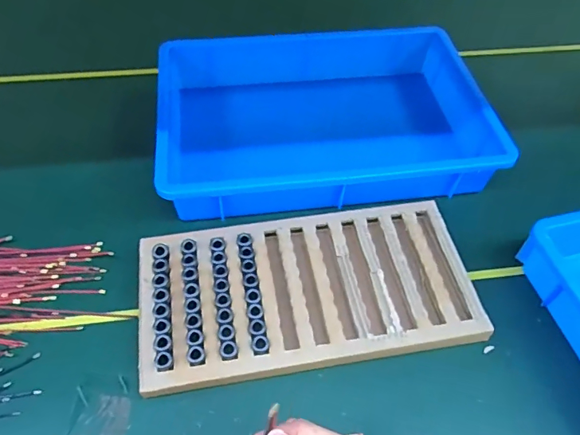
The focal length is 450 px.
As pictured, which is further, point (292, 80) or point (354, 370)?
point (292, 80)

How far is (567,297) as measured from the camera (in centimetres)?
46.0

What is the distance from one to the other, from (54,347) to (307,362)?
0.856ft

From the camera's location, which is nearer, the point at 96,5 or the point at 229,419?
the point at 229,419

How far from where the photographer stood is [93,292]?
50.6 cm

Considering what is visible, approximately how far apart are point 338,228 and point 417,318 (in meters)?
0.134

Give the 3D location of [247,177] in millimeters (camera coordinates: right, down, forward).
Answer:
(-59, -56, 627)

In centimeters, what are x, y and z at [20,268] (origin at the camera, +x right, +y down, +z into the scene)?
(-30.4, 5.7, 50.9)

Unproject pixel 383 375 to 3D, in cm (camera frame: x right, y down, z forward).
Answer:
(9.3, 15.7, 44.9)

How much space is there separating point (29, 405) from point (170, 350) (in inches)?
5.61

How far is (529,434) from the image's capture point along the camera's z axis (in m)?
0.439

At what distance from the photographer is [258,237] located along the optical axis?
521 millimetres

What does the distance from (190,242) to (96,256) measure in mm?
117

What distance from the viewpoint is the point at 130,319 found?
0.476 meters

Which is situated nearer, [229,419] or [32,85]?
[229,419]

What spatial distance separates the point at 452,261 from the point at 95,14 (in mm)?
988

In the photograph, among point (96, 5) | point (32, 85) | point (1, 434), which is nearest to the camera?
point (1, 434)

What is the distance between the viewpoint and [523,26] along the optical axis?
1.005m

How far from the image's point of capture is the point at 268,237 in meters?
0.533

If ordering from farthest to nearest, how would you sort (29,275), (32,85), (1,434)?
(32,85), (29,275), (1,434)

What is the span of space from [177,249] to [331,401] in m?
0.229

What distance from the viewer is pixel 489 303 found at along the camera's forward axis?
50.5 centimetres

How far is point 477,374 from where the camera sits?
0.465 m
